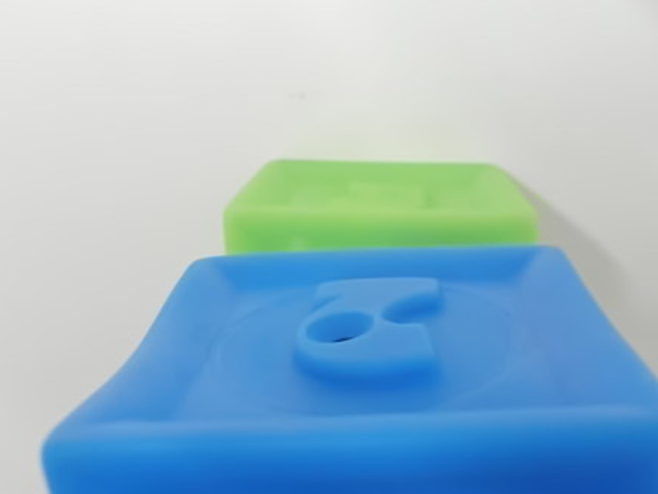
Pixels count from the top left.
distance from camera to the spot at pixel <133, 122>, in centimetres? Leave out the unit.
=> 17.8
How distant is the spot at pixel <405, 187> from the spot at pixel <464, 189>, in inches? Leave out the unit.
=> 0.5
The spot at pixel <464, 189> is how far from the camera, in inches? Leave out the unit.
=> 5.9
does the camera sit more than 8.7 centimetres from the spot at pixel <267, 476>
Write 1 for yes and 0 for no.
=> 0
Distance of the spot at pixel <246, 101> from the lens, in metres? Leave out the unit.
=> 0.174
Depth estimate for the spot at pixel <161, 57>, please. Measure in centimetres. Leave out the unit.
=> 17.3
